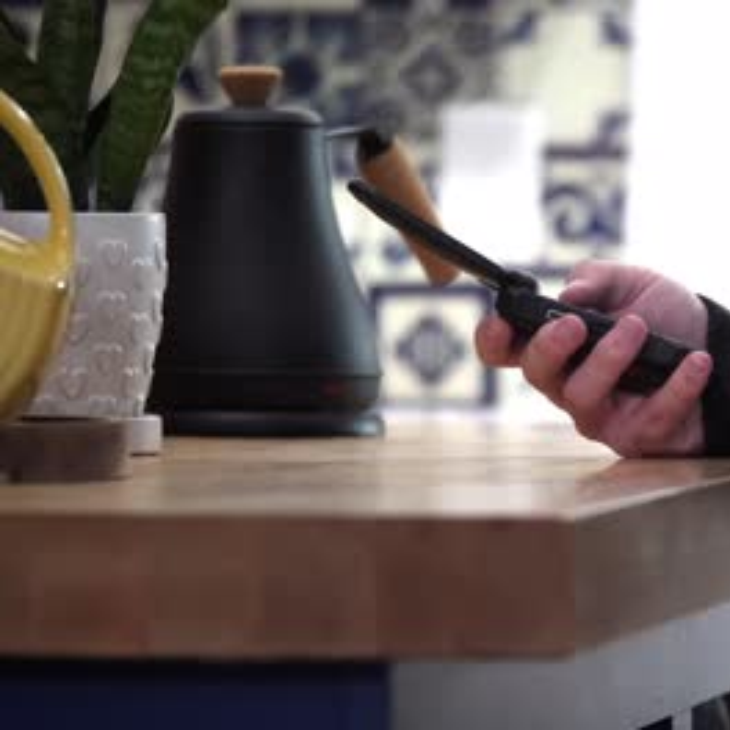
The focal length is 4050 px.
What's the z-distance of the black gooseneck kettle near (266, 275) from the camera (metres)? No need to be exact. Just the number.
2.2
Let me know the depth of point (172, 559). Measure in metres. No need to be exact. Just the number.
1.5
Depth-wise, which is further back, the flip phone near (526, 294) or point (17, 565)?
flip phone near (526, 294)
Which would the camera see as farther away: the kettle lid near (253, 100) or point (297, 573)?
kettle lid near (253, 100)
